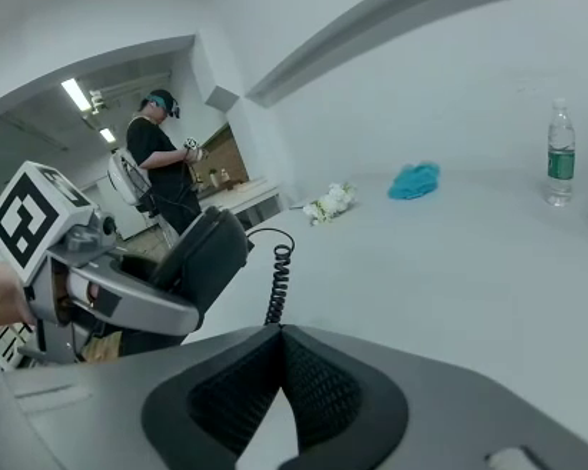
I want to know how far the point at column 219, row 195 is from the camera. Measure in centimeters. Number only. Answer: 193.0
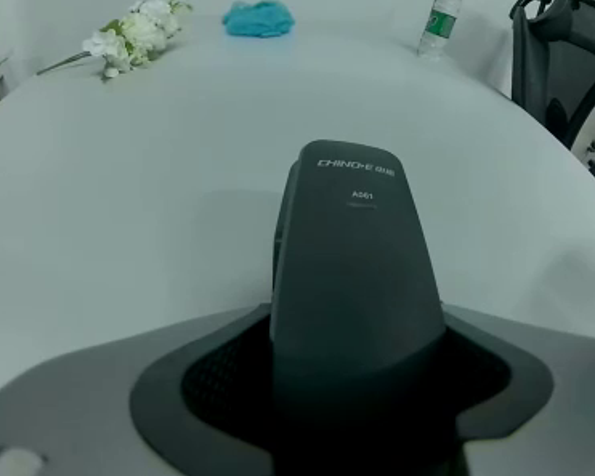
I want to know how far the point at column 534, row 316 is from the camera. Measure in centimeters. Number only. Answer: 11.2
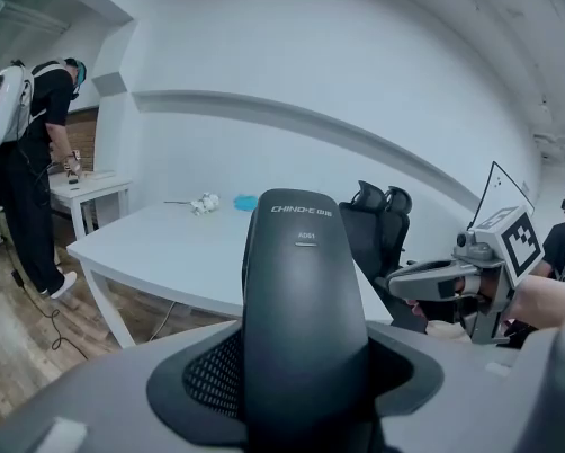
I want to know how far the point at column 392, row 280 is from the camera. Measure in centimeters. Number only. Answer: 17.4
